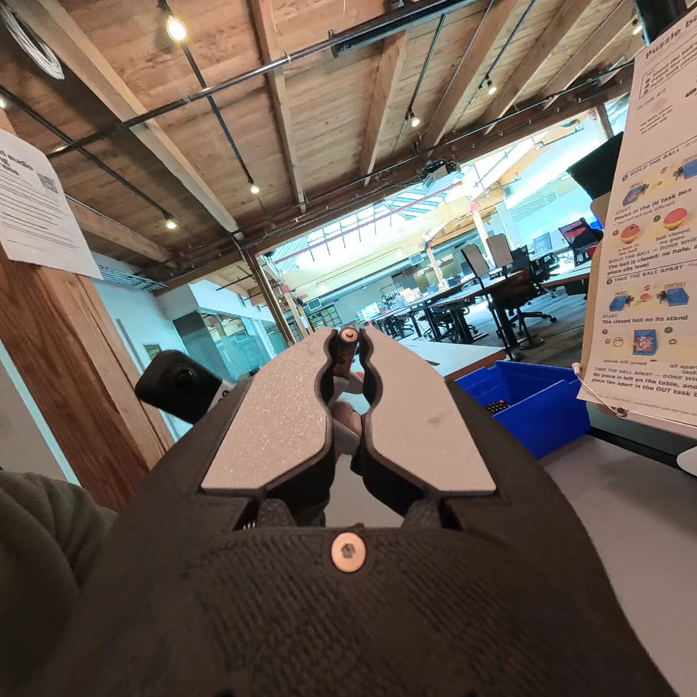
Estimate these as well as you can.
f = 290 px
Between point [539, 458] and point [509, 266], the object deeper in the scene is point [509, 266].
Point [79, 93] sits 2.26 m from the camera.
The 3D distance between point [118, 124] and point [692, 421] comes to 3.23 m.
